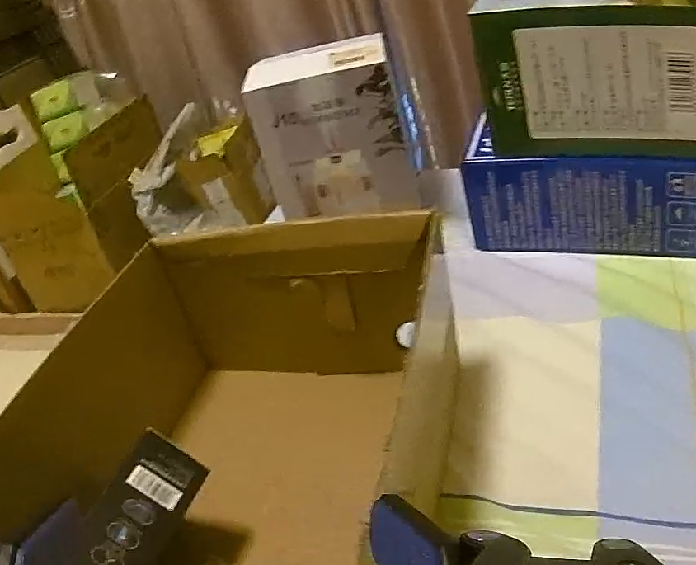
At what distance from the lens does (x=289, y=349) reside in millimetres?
458

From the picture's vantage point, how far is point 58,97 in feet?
4.274

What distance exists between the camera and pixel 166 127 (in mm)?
1763

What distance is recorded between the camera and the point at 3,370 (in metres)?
1.114

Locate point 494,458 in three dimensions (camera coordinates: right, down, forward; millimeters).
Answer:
(94, 106, 367)

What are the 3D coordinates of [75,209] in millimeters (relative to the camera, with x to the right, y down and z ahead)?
(-510, -148, 1086)

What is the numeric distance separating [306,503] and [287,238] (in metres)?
0.171

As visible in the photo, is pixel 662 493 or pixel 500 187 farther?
pixel 500 187

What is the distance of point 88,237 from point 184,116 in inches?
12.85

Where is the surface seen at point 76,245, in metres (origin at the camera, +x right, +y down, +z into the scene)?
(-0.531, -0.082, 1.133)

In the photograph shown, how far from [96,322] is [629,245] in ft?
1.432

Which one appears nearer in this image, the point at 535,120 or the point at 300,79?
the point at 535,120

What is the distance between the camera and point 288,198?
59.4 centimetres

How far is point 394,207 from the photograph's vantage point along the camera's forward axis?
593 mm

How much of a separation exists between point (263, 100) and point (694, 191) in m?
0.384

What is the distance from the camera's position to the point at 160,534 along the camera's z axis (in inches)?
11.09

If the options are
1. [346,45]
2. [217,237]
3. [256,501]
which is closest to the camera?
[256,501]

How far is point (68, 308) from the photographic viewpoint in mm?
1238

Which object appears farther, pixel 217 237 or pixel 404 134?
pixel 404 134

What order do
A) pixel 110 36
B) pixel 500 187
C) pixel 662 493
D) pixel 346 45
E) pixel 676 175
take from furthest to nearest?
pixel 110 36 → pixel 346 45 → pixel 500 187 → pixel 676 175 → pixel 662 493

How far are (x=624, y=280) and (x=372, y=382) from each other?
0.233 meters

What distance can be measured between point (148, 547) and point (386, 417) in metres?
0.190

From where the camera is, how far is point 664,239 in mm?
488
